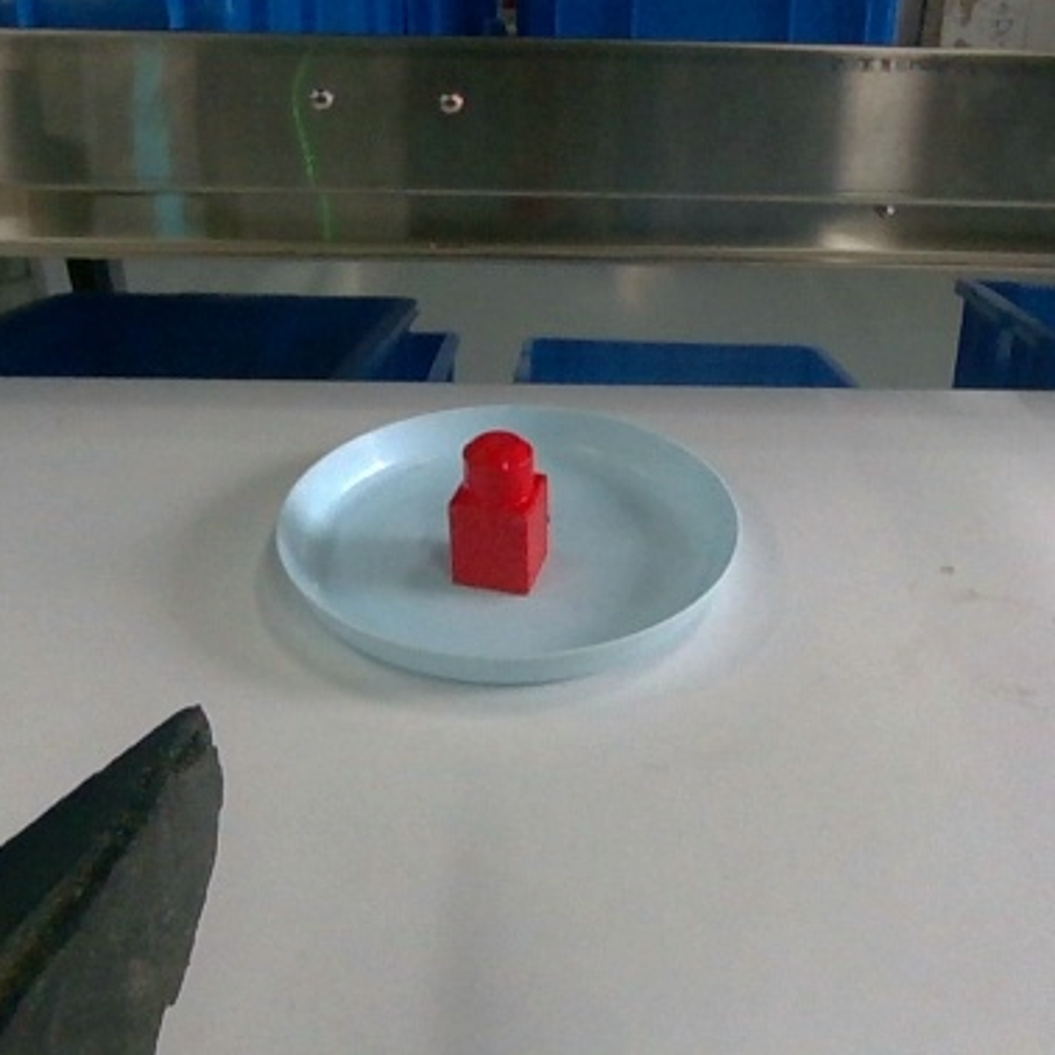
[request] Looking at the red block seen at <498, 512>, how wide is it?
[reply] ~4 cm
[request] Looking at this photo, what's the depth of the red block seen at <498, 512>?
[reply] ~41 cm
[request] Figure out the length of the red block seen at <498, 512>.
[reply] ~6 cm
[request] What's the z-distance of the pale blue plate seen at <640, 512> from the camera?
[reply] ~48 cm
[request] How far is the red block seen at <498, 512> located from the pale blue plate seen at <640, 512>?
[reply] ~9 cm
